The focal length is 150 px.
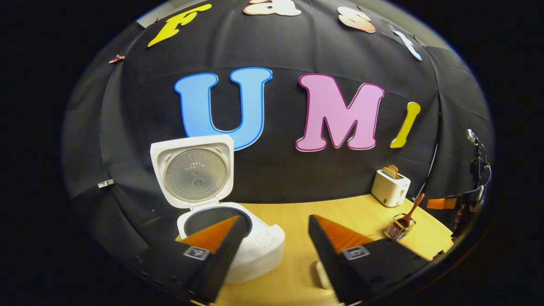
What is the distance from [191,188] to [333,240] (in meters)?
0.425

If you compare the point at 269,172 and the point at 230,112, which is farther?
the point at 269,172

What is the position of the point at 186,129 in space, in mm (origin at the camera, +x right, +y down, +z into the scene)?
(-306, -95, 447)

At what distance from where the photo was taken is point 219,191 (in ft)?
1.509

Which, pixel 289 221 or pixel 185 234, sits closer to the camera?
pixel 185 234

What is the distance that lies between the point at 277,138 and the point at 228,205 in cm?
30.3

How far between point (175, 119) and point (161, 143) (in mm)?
194

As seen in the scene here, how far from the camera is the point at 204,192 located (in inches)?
16.59

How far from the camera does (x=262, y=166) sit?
0.536m

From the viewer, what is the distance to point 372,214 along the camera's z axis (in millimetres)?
498

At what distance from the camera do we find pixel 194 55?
13.62 inches

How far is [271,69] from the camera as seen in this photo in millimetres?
389

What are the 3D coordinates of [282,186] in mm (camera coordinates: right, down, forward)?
(44, 157, 591)

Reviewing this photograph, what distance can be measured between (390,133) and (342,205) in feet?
1.497

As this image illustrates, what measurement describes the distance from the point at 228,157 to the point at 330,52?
0.541m

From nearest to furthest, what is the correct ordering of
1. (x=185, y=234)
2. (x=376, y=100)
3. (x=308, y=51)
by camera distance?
(x=185, y=234) → (x=308, y=51) → (x=376, y=100)

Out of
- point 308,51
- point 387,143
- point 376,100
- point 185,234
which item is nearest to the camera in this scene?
point 185,234

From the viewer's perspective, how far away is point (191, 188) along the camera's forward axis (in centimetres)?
38.8

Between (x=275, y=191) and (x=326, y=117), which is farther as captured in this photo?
(x=275, y=191)

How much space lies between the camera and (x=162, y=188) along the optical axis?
31.3 cm

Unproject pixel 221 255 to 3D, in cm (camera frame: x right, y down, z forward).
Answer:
(-4.0, 8.9, 8.0)

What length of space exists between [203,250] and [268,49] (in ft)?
1.798

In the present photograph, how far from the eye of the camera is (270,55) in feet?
1.214
